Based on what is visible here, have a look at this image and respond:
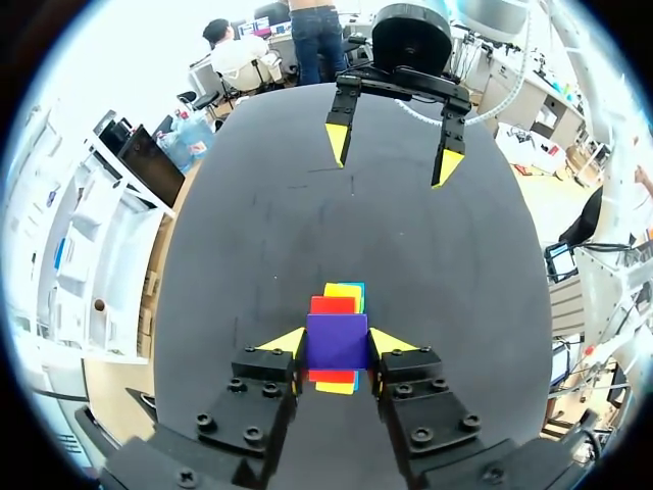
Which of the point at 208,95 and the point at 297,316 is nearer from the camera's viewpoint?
the point at 297,316

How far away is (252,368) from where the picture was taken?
67mm

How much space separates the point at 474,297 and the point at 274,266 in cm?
28.0

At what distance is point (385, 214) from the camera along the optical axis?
303 millimetres

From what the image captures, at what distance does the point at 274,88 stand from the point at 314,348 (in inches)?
92.61

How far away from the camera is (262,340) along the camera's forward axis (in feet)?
0.819

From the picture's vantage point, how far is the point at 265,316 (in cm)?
26.2

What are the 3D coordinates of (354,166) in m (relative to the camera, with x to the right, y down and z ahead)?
(0.030, -0.139, 0.342)

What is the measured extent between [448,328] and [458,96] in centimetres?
26.4

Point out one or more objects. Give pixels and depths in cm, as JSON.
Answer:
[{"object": "purple cube", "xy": [336, 341], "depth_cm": 10.1}]

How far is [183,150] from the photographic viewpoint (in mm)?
1376

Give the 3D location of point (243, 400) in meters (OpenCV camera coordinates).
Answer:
(-0.031, 0.050, 0.053)

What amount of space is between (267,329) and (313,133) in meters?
0.366

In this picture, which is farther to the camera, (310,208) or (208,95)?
(208,95)

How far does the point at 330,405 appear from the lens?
0.212 m

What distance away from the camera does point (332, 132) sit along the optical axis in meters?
0.175

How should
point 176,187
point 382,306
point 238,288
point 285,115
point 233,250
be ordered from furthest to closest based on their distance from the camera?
point 176,187 > point 285,115 > point 233,250 > point 238,288 > point 382,306

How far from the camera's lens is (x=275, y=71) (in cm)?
138.3
